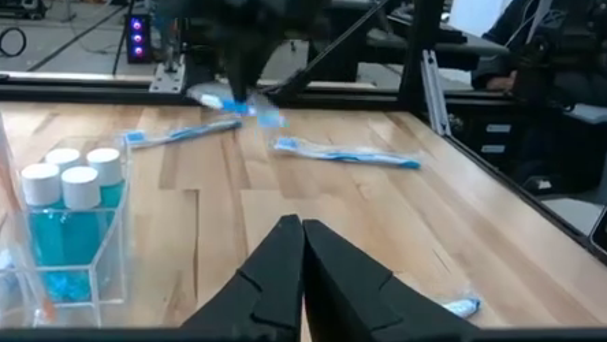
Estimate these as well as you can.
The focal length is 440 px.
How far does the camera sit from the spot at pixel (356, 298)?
6.8cm or so.
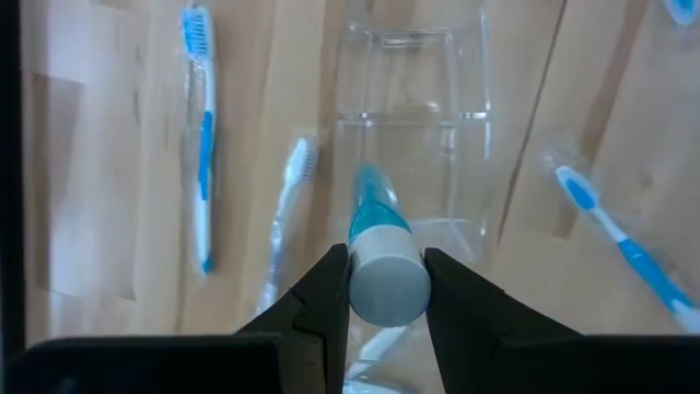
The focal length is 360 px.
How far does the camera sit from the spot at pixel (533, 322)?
6.2cm or so.
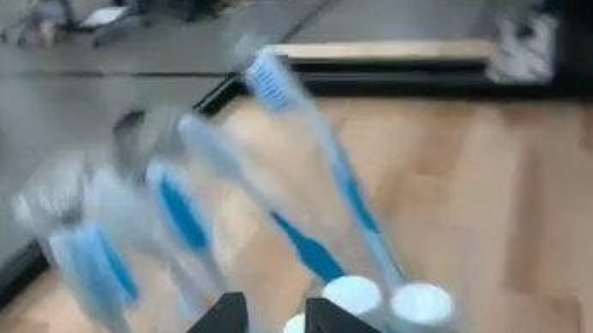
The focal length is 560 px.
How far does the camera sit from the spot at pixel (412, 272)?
39.0cm or so.
